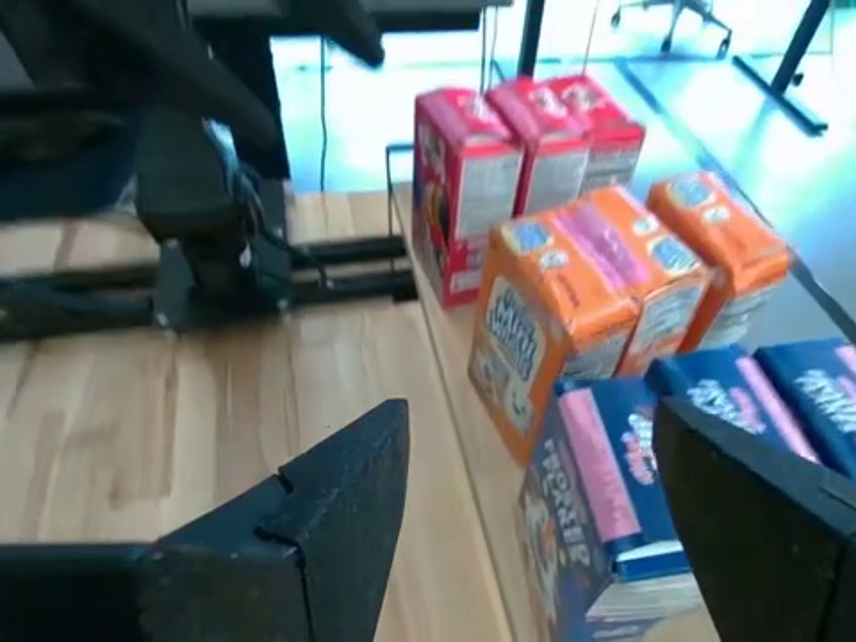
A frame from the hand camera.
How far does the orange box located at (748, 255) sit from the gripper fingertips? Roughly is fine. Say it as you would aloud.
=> Two hundred eight millimetres
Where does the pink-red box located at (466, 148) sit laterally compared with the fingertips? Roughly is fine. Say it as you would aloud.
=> Left: twenty-one millimetres
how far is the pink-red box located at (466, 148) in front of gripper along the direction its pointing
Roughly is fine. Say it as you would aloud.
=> Two hundred thirty-six millimetres
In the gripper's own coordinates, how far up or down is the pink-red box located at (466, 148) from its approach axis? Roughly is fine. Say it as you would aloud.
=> Up: thirty-three millimetres
